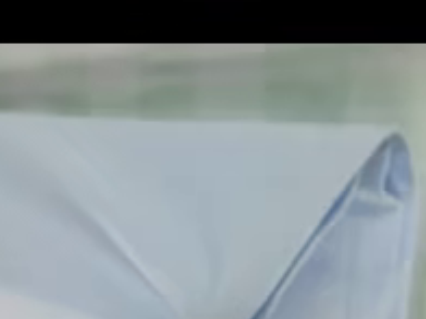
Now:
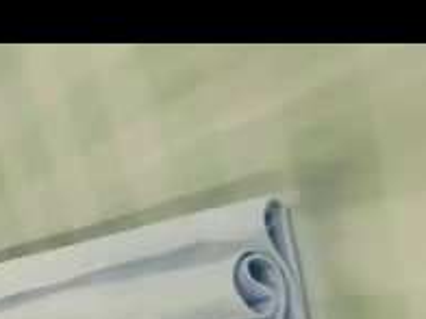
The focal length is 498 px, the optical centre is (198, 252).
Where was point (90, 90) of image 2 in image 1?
out of view
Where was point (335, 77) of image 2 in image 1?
out of view
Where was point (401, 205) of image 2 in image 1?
out of view
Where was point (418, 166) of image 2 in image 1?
out of view
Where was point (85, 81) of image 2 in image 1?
out of view
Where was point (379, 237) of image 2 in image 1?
out of view
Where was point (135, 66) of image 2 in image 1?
out of view
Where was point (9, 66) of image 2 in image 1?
out of view
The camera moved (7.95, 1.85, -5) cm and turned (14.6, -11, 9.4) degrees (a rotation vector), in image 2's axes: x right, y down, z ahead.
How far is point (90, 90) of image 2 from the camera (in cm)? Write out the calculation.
Same point in image 1: out of view, so can't triangulate
Depth ≈ 32.1 cm
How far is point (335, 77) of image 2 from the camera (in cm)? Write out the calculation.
Same point in image 1: out of view, so can't triangulate
Depth ≈ 21.3 cm
